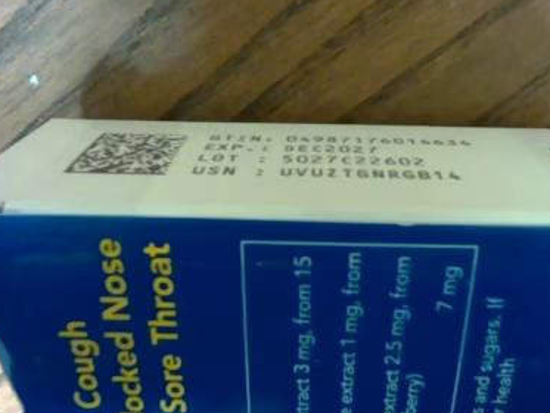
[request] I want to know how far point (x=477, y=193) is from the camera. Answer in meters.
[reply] Estimated at 0.050m.
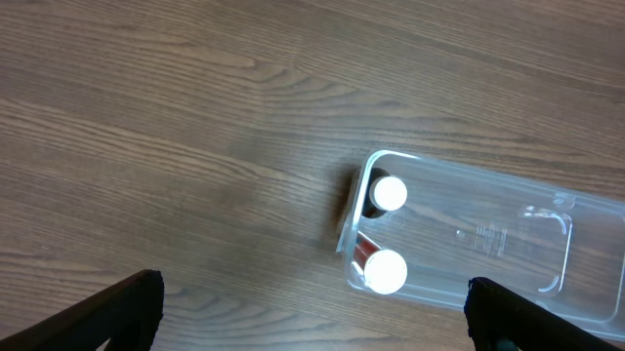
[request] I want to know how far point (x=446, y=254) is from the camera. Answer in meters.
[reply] Estimated at 0.395m.
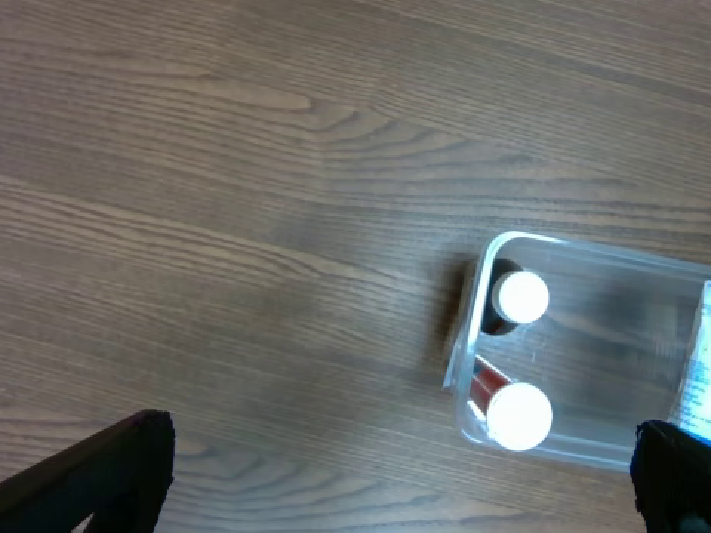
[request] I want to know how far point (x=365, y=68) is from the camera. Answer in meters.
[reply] Estimated at 0.395m.
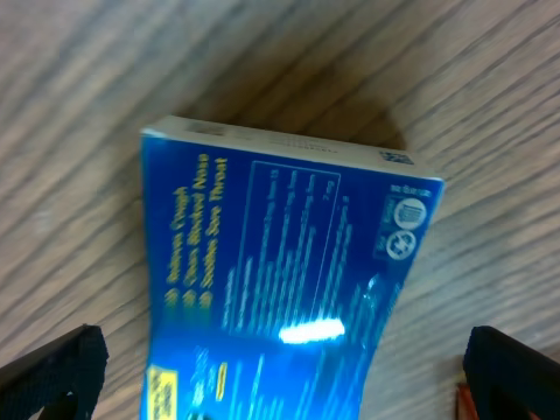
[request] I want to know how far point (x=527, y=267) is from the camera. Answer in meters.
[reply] Estimated at 0.146m.
